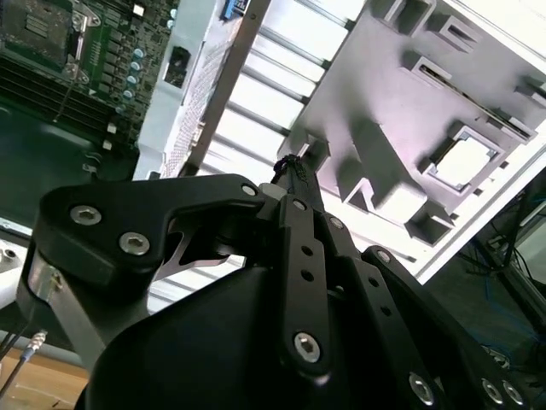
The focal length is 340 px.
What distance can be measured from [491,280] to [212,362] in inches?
73.28

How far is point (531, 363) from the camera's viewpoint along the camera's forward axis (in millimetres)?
1901

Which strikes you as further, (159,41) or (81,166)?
(81,166)

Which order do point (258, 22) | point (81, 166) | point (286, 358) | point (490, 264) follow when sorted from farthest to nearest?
point (490, 264), point (81, 166), point (258, 22), point (286, 358)

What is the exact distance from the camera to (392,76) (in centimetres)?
32.6

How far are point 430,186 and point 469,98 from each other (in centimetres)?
10.9

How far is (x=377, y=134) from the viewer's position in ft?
1.067

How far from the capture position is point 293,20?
309 mm

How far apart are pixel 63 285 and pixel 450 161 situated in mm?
370

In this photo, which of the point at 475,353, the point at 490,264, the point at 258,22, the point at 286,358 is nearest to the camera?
the point at 286,358

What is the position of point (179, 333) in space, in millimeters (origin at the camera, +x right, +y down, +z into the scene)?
(-17, 25, 63)

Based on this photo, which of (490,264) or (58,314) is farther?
(490,264)

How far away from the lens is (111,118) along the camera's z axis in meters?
0.338

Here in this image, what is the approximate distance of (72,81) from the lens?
325mm

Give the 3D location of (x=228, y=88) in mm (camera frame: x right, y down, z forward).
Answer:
(-42, -110, 326)

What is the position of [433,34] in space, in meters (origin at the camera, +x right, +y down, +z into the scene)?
(0.147, -0.152, 0.303)

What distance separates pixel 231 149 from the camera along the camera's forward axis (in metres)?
0.380

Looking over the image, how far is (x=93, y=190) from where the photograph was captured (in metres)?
0.083

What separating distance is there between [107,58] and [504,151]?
1.321ft

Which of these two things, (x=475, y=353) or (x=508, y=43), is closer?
(x=475, y=353)

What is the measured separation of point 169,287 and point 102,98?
28.1 centimetres

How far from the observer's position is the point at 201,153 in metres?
0.363

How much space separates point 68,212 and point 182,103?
0.123m
